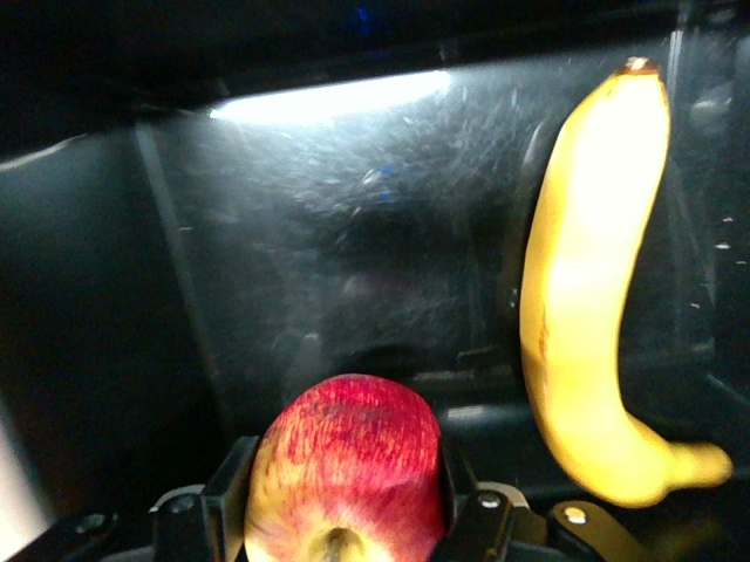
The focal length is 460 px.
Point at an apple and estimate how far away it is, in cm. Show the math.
Location: (345, 477)
Opposite edges: (252, 468), (438, 468)
Size in pixels = 438 − 252 = 186 px
Physical size ≈ 5.6 cm
Distance from the camera = focal length × physical size ÷ size in pixels = 460 × 5.6 ÷ 186 = 13.8 cm
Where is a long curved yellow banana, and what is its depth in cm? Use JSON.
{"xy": [605, 169], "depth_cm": 15.8}
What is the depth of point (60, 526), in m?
0.10
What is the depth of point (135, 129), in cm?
18.6
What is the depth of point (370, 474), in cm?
12.7
